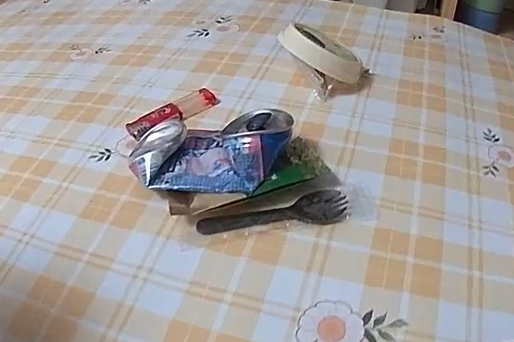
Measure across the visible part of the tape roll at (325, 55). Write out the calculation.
True size ≈ 8.5 cm
Edges: (283, 29), (360, 78)
Apparent size = √((360 − 283)² + (78 − 29)²) = 91 px
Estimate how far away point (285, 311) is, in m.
0.268
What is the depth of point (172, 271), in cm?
28.2
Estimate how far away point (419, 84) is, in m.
0.443
